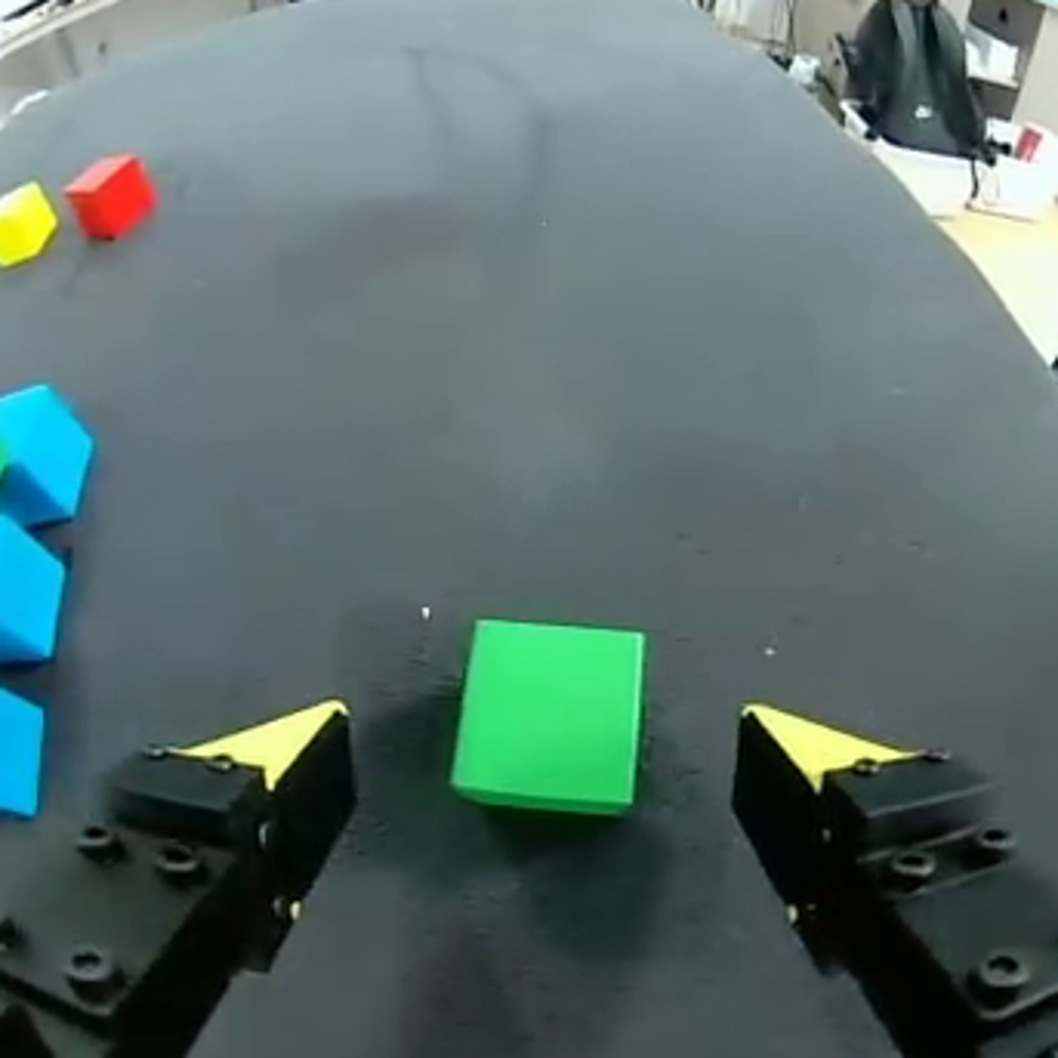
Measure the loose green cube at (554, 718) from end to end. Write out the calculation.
Physical size ≈ 3.0 cm
Edge pixels: (460, 710), (642, 726)
Size in the image = √((642 − 460)² + (726 − 710)²) = 183 px
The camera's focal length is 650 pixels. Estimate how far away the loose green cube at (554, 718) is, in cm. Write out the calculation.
Depth = focal length × physical size ÷ size in the image = 650 × 3.0 ÷ 183 = 10.7 cm
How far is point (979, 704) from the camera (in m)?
0.123
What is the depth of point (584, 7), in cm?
40.0
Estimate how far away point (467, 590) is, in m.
0.147
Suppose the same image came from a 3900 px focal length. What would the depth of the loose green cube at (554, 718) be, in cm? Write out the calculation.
Depth = focal length × physical size ÷ size in the image = 3900 × 3.0 ÷ 183 = 63.9 cm
